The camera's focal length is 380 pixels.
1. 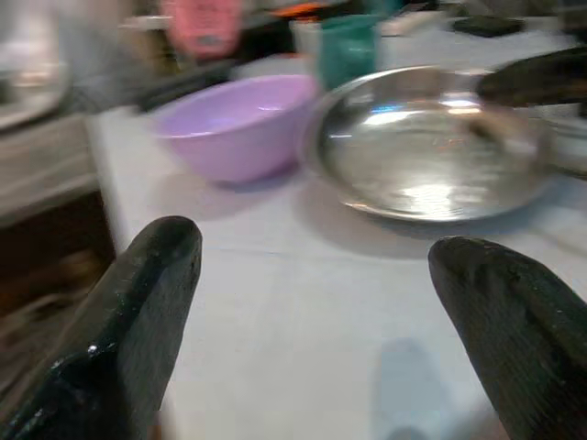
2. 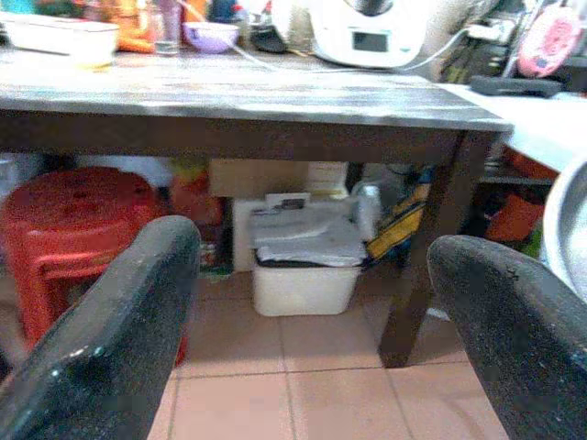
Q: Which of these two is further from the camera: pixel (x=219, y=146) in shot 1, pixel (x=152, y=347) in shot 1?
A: Checking pixel (x=219, y=146) in shot 1 against pixel (x=152, y=347) in shot 1, the farther from the camera turns out to be pixel (x=219, y=146) in shot 1.
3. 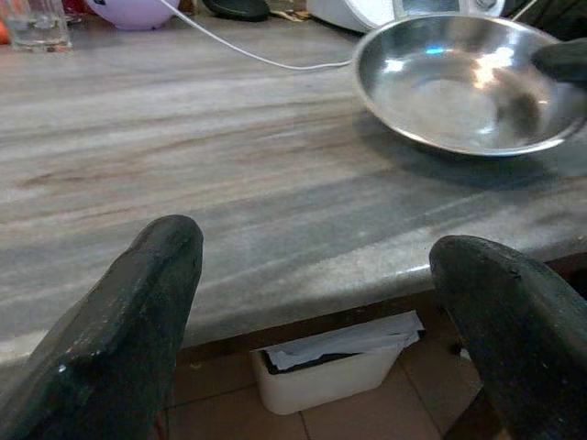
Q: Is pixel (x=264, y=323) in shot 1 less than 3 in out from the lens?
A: Nope.
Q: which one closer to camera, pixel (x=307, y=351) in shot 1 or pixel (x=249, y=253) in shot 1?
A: For pixel (x=307, y=351) in shot 1 versus pixel (x=249, y=253) in shot 1, closer to the camera is pixel (x=307, y=351) in shot 1.
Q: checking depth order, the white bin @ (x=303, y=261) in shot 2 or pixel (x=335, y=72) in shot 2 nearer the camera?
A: Of pixel (x=335, y=72) in shot 2 and the white bin @ (x=303, y=261) in shot 2, the one nearer the lens is pixel (x=335, y=72) in shot 2.
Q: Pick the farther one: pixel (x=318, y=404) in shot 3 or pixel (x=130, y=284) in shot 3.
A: When pixel (x=318, y=404) in shot 3 and pixel (x=130, y=284) in shot 3 are compared by camera distance, the farther is pixel (x=318, y=404) in shot 3.
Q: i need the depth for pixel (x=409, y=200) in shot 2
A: Measured from the camera, pixel (x=409, y=200) in shot 2 is 43.1 in away.
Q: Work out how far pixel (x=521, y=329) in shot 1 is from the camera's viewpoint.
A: The estimated depth of pixel (x=521, y=329) in shot 1 from the camera is 2.6 in.
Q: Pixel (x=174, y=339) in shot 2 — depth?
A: The camera depth at pixel (x=174, y=339) in shot 2 is 3.3 in.
